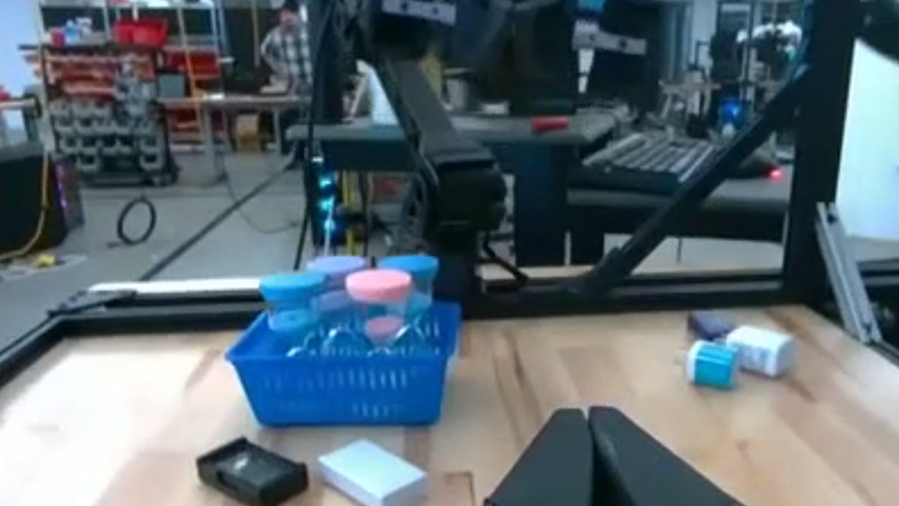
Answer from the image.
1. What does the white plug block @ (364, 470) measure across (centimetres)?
approximately 3.6 cm
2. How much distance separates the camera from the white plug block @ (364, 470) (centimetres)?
approximately 43.1 cm
